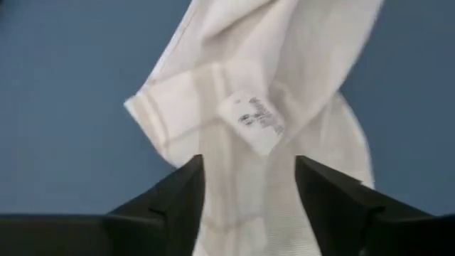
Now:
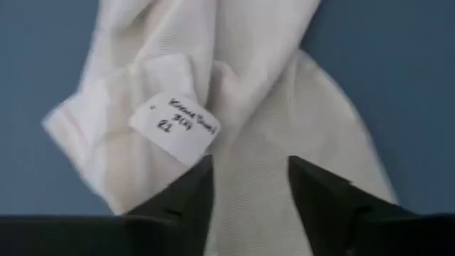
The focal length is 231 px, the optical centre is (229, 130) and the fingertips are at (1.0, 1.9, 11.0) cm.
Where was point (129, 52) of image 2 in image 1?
[209, 59]
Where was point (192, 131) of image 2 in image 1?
[266, 130]
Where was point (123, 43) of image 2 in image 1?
[206, 49]
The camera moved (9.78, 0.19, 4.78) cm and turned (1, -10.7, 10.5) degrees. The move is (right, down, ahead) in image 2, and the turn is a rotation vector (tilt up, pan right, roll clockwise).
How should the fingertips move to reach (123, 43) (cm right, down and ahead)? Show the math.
Match in image 1: (206, 49)
Lens distortion: small
Corrected for the turn = (206, 49) rotated by (-1, 10.7, -10.5) degrees = (235, 56)
Disparity in x = 235 - 123 = 112 px
Pixels from centre = 235 - 229 = 6 px
Depth = (focal length · move right - pixels from centre · move ahead) / disparity = (231 · 9.78 - 6 · 4.78) / 112 = (2259.18 - 28.68) / 112 = 2230.5 / 112 = 19.9 cm
Right of the camera = (x - centre x) · depth / focal length = (123 - 229) · 19.9 / 231 = -9.1 cm
Down from the camera = (y - centre y) · depth / focal length = (43 - 130) · 19.9 / 231 = -7.5 cm
From the fingertips = (right, down, depth) - fingertips = (-9.1, -7.5, 19.9) - (1.0, 1.9, 11.0) = (-10.1, -9.4, 8.9) cm
If I closed now, would that point be between the fingertips? no
